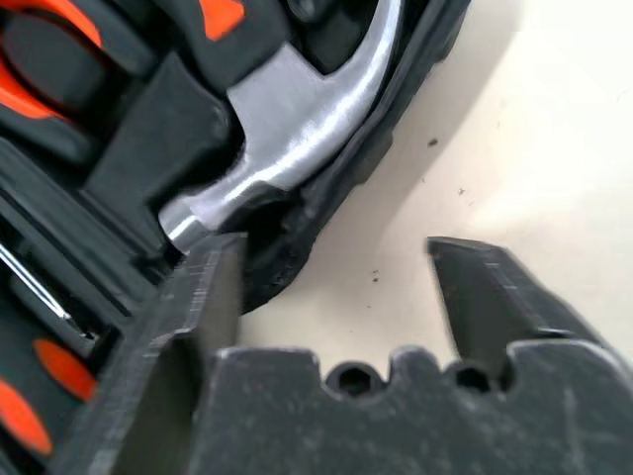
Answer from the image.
**Question:** From the viewpoint of this shot, is point (63,17) under 10 in away? Reply YES or NO.
**Answer:** YES.

**Question:** depth of point (470,153)
In inches, please.
**Answer:** 4.6 in.

**Question:** Q: distance between point (335,167) and point (535,211), in inches?
**Answer:** 2.3 in.

**Question:** Can you tell how far point (158,224) is from the camera, in inches?
**Answer:** 4.5 in.

